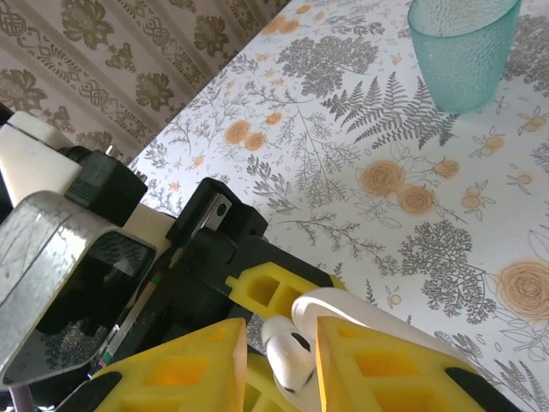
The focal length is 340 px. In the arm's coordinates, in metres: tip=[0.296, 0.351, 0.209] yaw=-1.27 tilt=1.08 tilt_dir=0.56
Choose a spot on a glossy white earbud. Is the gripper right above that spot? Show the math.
Glossy white earbud: at (290, 354)
Where the gripper would land: (312, 348)
Gap right in the picture ≈ -0.008 m
Gap up in the picture ≈ -0.002 m
Picture right, in the arm's axes = (cos(yaw), sin(yaw)) = (cos(-1.27), sin(-1.27)) = (0.296, -0.955)
Picture up, in the arm's axes = (-sin(yaw), cos(yaw)) = (0.955, 0.296)
Move = gap right × picture right + gap up × picture up = -0.008 × (0.296, -0.955) + (-0.002) × (0.955, 0.296) = (-0.004, 0.007) m
New position = tip + move = (0.296, 0.351) + (-0.004, 0.007) = (0.292, 0.358) m
Length of the move = √((-0.004)² + 0.007²) = 0.008 m
Lined up (within 0.02 m)? 0.008 < 0.02, so yes
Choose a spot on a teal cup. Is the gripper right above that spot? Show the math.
Teal cup: at (463, 47)
Where the gripper would land: (312, 348)
Gap right in the picture ≈ 0.106 m
Gap up in the picture ≈ 0.208 m
Picture right, in the arm's axes = (cos(yaw), sin(yaw)) = (cos(-1.27), sin(-1.27)) = (0.296, -0.955)
Picture up, in the arm's axes = (-sin(yaw), cos(yaw)) = (0.955, 0.296)
Move = gap right × picture right + gap up × picture up = 0.106 × (0.296, -0.955) + 0.208 × (0.955, 0.296) = (0.230, -0.040) m
New position = tip + move = (0.296, 0.351) + (0.230, -0.040) = (0.526, 0.311) m
Length of the move = √(0.230² + (-0.040)²) = 0.233 m
Lined up (within 0.02 m)? 0.233 ≥ 0.02, so no
